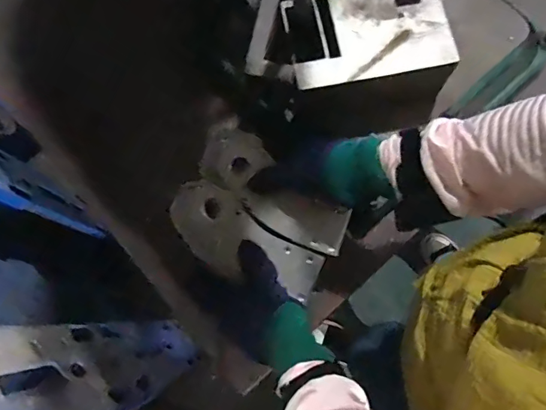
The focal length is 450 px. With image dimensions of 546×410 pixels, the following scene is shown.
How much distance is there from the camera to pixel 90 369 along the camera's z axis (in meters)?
0.627

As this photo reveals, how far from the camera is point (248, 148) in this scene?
1.761 feet

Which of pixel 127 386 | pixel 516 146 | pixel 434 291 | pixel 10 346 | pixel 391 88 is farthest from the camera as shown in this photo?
pixel 127 386

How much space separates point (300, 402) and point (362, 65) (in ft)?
1.171

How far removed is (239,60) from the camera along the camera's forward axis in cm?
61.8

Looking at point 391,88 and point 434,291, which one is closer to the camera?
point 434,291

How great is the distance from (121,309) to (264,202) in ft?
2.811

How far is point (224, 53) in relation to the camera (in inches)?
24.47

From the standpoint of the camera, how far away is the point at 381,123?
1.966ft

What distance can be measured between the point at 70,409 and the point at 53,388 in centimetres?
3.3

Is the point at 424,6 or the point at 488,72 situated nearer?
the point at 424,6

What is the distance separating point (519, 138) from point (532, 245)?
0.090 metres

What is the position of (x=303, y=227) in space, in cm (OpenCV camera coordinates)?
(3.5, 2.6, 53.4)

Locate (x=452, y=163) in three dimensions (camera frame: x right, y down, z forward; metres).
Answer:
(0.165, -0.038, 0.417)

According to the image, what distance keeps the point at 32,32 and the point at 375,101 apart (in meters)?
0.503

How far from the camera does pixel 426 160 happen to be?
0.427m

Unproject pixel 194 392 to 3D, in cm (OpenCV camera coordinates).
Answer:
(-21.4, 51.2, 124.4)

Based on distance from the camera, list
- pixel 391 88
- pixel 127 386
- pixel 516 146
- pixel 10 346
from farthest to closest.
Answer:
1. pixel 127 386
2. pixel 391 88
3. pixel 10 346
4. pixel 516 146

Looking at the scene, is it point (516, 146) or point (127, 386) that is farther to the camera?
point (127, 386)

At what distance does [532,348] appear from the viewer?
0.793ft

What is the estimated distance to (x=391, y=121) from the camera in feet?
1.952

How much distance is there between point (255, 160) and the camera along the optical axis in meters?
0.536

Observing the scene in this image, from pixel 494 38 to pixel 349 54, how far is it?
0.234 metres
